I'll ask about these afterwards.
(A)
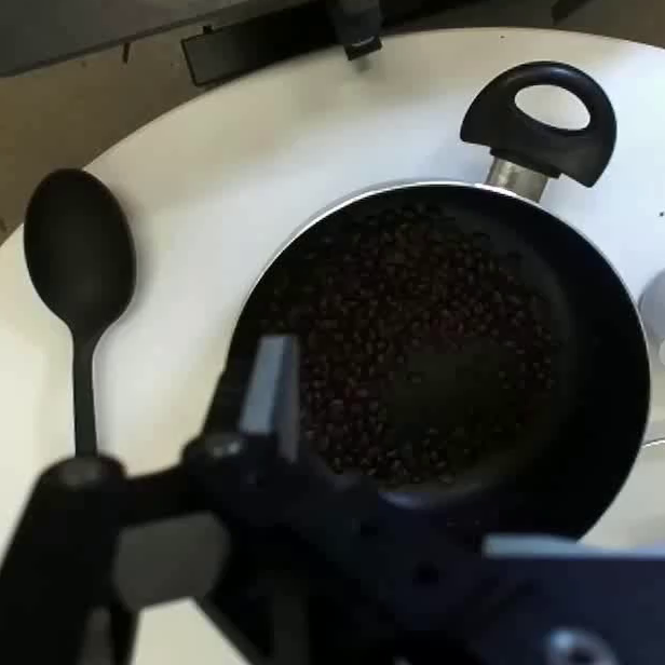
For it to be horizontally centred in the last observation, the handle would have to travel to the left.
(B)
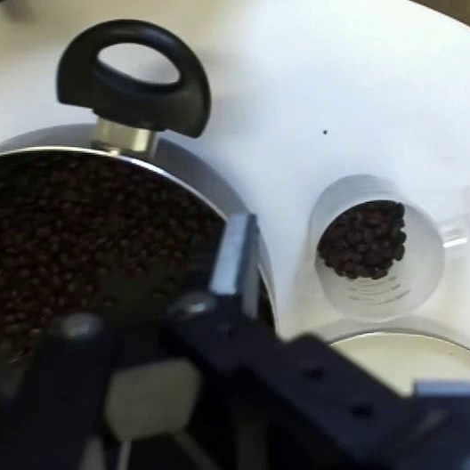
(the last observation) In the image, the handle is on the left.
